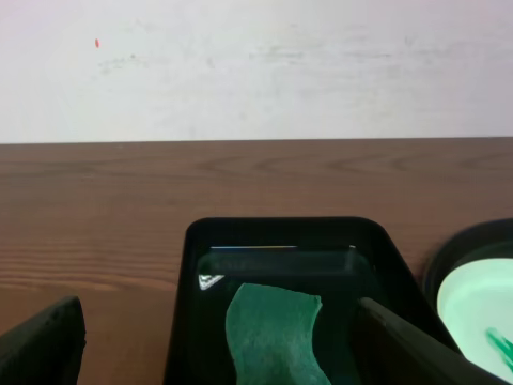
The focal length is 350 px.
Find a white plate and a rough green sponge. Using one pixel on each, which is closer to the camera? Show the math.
White plate: pixel (498, 292), depth ≈ 29.7 cm
Rough green sponge: pixel (270, 311), depth ≈ 25.8 cm
Depths: 25.8 < 29.7
Closer to the camera: rough green sponge
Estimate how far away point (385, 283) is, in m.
0.304
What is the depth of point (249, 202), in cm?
44.6
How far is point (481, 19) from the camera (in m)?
0.510
